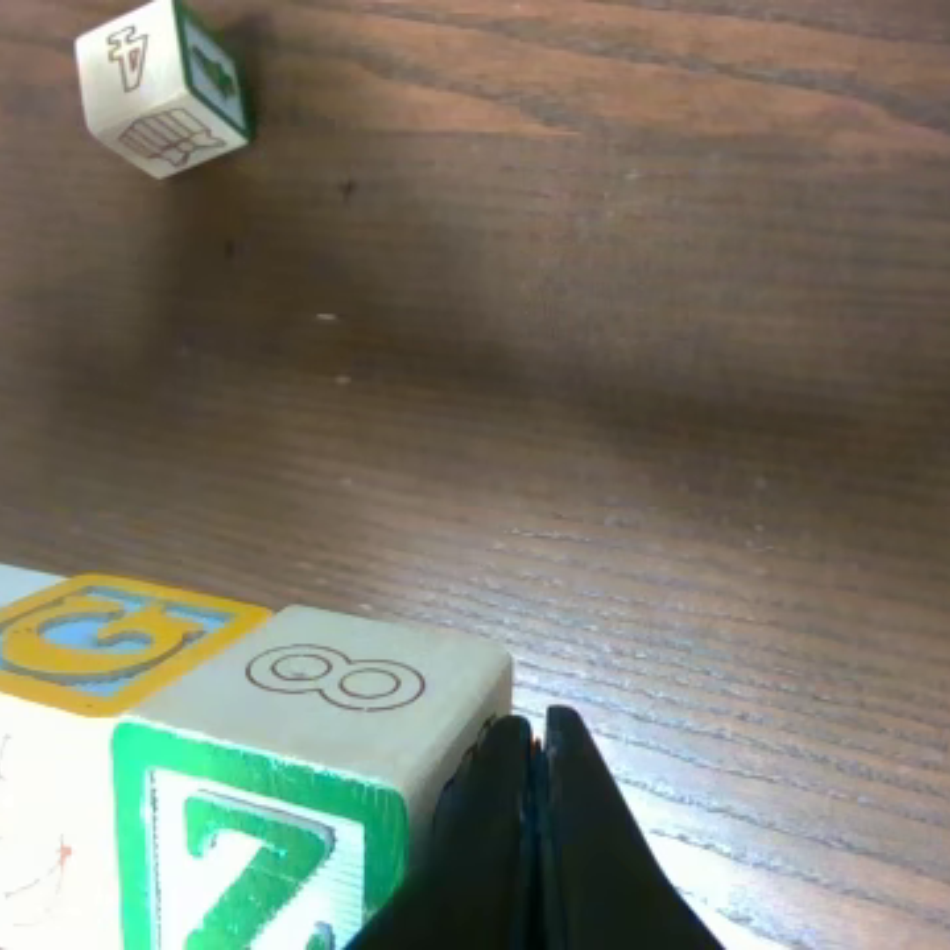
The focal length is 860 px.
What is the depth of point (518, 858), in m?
0.067
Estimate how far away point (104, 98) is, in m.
0.214
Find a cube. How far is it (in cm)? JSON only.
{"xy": [159, 75], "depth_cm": 21.0}
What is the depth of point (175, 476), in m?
0.231
